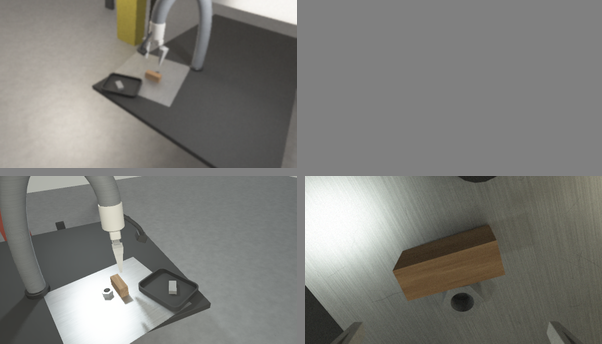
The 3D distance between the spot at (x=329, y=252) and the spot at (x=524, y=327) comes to 24.0 cm.
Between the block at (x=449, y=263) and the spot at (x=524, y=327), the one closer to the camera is the block at (x=449, y=263).
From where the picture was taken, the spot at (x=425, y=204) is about 20.4 cm away.
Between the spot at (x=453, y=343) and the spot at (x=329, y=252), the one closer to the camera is the spot at (x=329, y=252).
